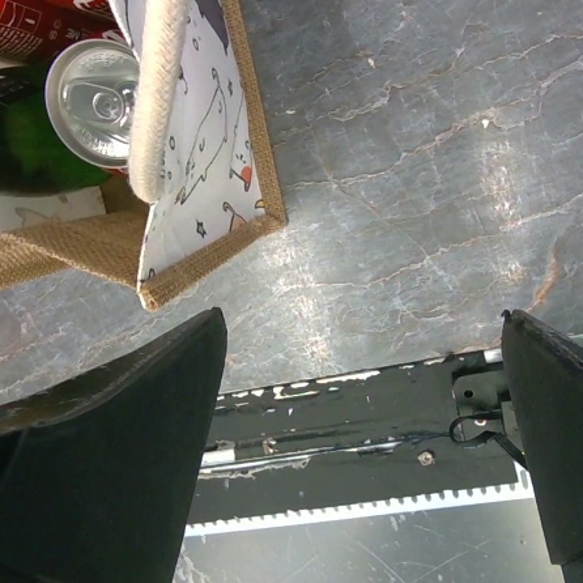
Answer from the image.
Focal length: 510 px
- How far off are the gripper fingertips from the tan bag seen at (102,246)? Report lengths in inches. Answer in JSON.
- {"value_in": 5.6}
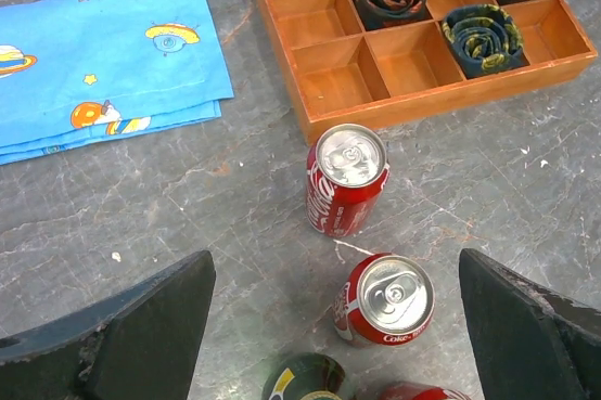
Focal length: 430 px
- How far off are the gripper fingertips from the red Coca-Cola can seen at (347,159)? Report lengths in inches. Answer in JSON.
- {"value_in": 6.9}
